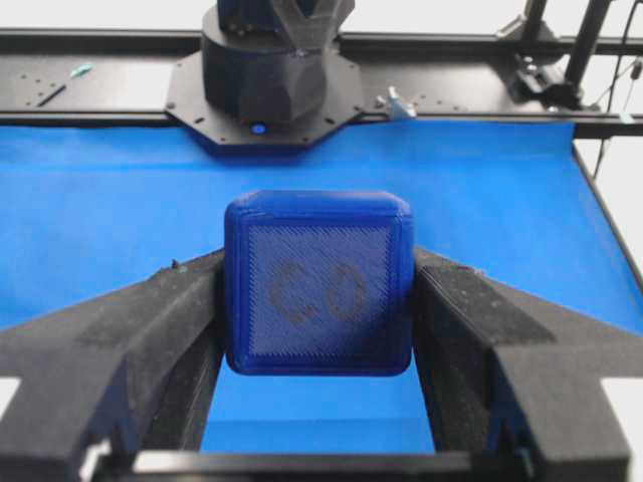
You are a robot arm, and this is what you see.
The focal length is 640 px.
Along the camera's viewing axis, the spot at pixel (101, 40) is 752 mm out.
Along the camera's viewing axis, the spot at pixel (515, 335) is 96 mm out.
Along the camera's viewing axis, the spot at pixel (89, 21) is 803 mm out.
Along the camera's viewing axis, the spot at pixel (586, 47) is 704 mm out.
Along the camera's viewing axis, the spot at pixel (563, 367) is 89 mm out.
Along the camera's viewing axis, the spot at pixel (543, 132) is 641 mm out.
